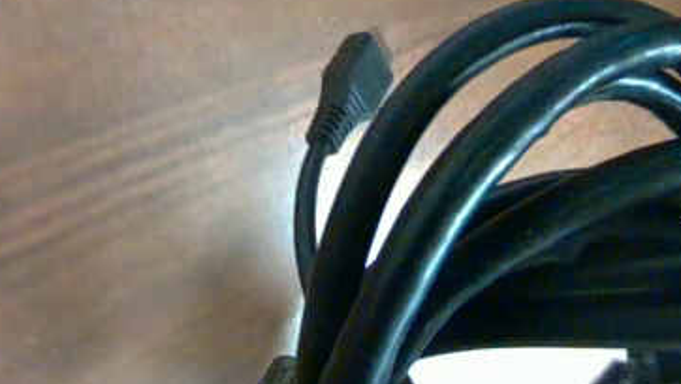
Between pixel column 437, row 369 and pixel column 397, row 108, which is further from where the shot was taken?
pixel column 437, row 369
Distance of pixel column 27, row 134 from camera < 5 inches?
nope
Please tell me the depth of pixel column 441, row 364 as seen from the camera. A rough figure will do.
about 16 inches
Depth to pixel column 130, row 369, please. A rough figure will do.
about 12 inches
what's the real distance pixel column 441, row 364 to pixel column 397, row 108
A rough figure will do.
about 14 inches
